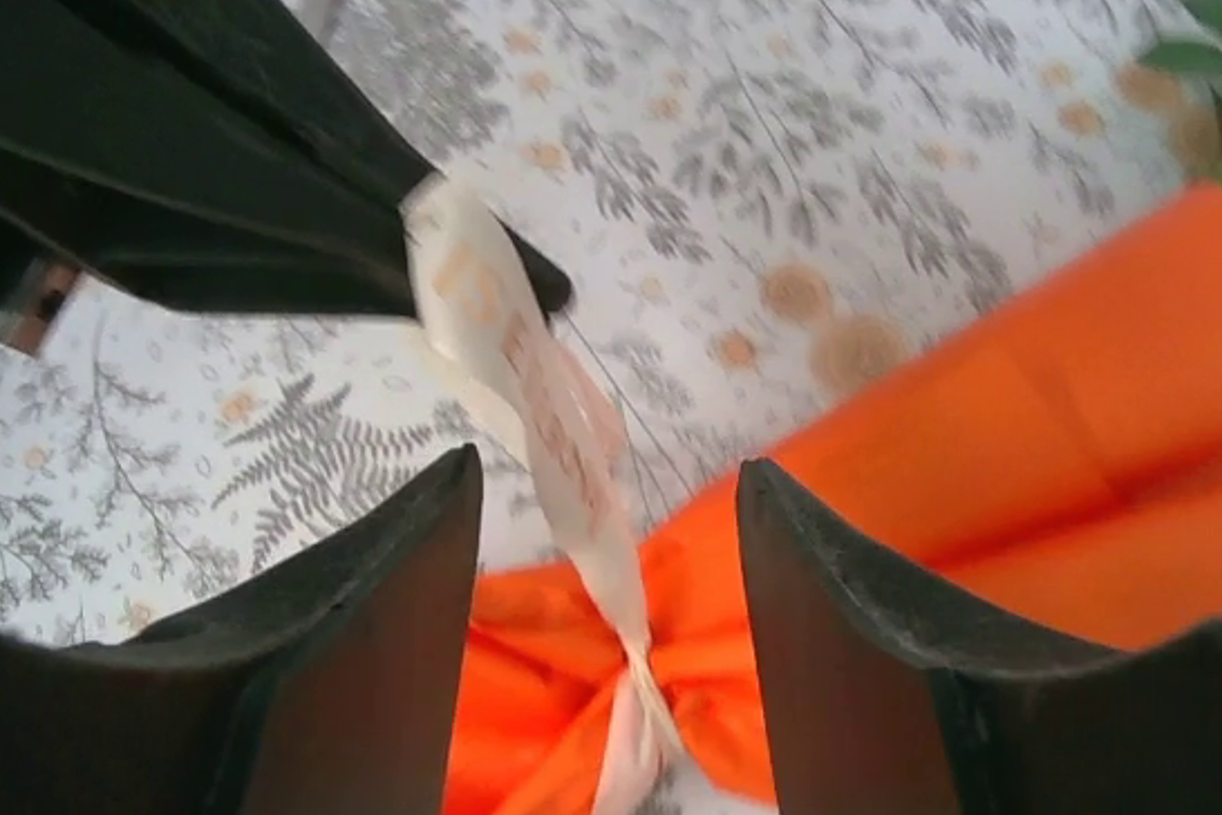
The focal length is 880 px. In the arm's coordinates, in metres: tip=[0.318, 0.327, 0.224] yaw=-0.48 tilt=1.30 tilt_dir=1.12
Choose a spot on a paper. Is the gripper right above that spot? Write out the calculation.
Paper: at (1061, 390)
Where the gripper would land: (662, 613)
Offset right in the image ≈ 0.126 m
Offset up in the image ≈ 0.059 m
Image right, in the arm's axes = (cos(yaw), sin(yaw)) = (cos(-0.48), sin(-0.48)) = (0.887, -0.462)
Image up, in the arm's axes = (-sin(yaw), cos(yaw)) = (0.462, 0.887)
Move = offset right · image right + offset up · image up = 0.126 · (0.887, -0.462) + 0.059 · (0.462, 0.887) = (0.139, -0.006) m
Goal = tip + move = (0.318, 0.327) + (0.139, -0.006) = (0.457, 0.321) m
Length of the move = √(0.139² + (-0.006)²) = 0.139 m
Lined up (within 0.02 m)? 0.139 ≥ 0.02, so no
